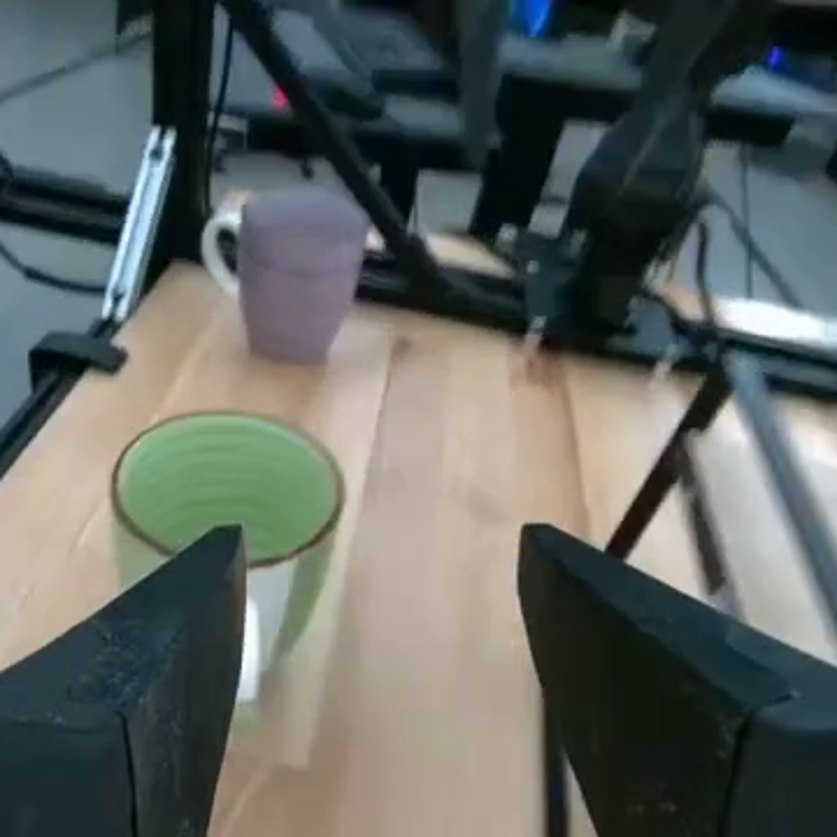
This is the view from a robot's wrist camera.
| the white handle located at (224, 222) ↔ the mug located at (303, 229) distance | 6.0 cm |
| distance camera to the white handle located at (224, 222) | 51.7 cm |
| the mug located at (303, 229) grasp width | 11.7 cm |
